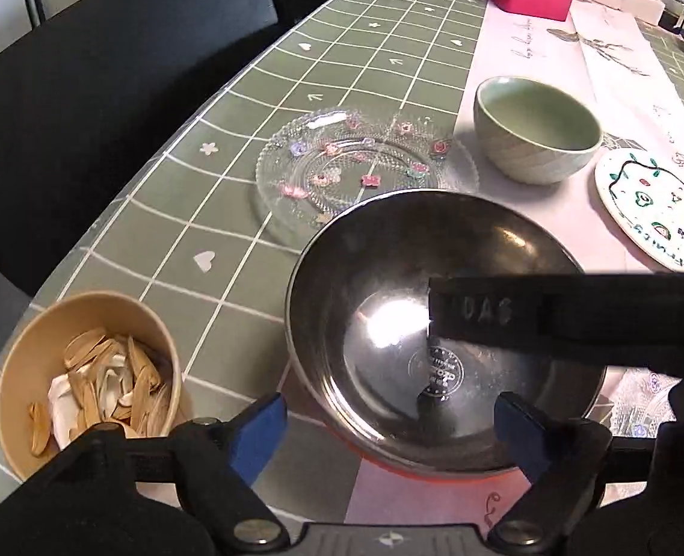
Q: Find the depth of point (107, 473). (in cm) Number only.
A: 7.4
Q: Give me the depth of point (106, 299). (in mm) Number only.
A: 142
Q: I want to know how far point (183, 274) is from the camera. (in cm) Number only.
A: 25.3
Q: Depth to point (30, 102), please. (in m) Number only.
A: 0.233
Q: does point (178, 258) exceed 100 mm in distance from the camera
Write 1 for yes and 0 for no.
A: 1
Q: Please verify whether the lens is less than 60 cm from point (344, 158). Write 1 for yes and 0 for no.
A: 1
